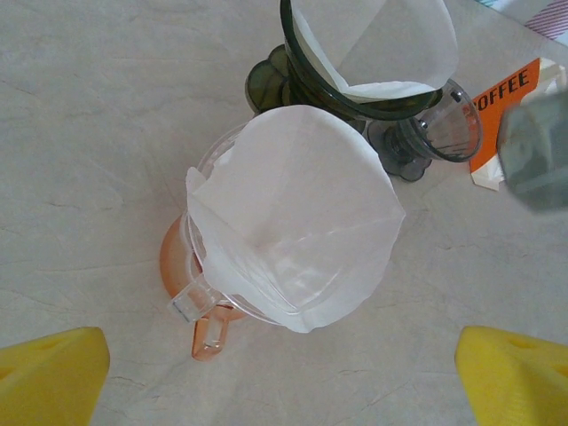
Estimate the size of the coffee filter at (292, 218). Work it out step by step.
Real size ≈ 9.1 cm
Edge pixels: (234, 145), (360, 303)
Apparent size = √((360 − 234)² + (303 − 145)²) = 202 px
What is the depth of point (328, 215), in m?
0.195
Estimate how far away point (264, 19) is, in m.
0.418
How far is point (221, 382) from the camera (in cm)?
29.1
